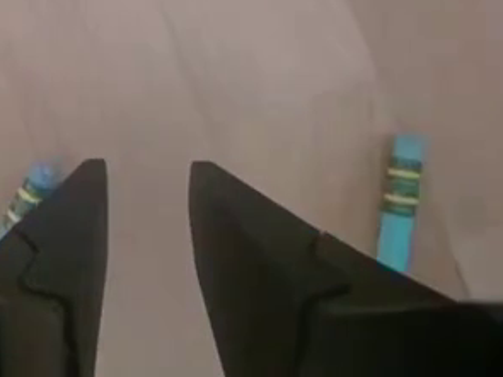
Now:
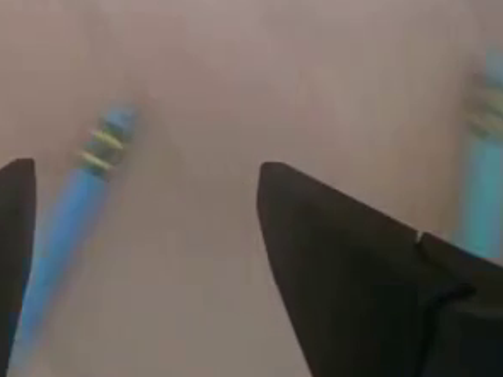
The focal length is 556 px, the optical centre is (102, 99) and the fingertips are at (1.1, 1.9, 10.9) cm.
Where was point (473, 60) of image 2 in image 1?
[383, 138]
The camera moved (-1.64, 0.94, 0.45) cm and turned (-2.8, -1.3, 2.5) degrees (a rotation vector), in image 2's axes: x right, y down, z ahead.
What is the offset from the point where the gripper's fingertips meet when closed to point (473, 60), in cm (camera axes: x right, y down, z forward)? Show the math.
Same point in image 1: (383, 138)
Lens distortion: small
Corrected for the turn = (383, 138) rotated by (2.8, 1.3, -2.5) degrees = (399, 98)
Shift in x = 399 - 473 = -74 px
Pixels from centre = 399 - 102 = 297 px
Depth = (focal length × move right - pixels from centre × move ahead) / shift = (556 × (-1.64) - 297 × 0.45) / (-74) = (-911.84 - 133.65) / (-74) = -1045.49 / (-74) = 14.1 cm
Right of the camera = (x - centre x) × depth / focal length = (473 - 102) × 14.1 / 556 = 9.4 cm
Down from the camera = (y - centre y) × depth / focal length = (60 - 99) × 14.1 / 556 = -1.0 cm
From the fingertips = (right, down, depth) - fingertips = (9.4, -1.0, 14.1) - (1.1, 1.9, 10.9) = (8.3, -2.9, 3.2) cm
If I closed now, would that point be between the fingertips? no
